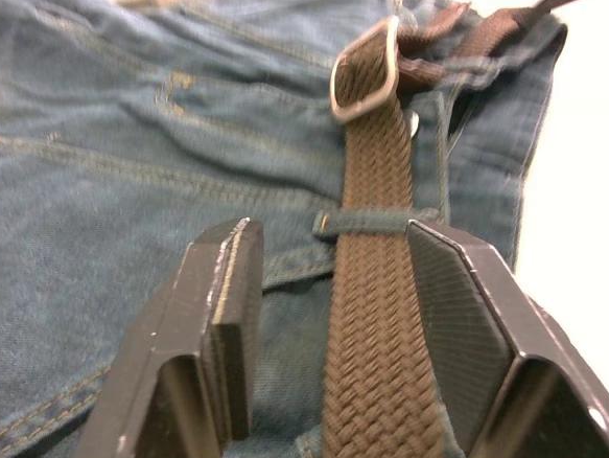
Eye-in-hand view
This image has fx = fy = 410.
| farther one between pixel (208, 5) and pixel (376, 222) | pixel (208, 5) |
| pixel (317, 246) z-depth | 18 centimetres |
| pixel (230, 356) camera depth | 6 centimetres |
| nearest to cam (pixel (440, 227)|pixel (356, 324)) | pixel (440, 227) |
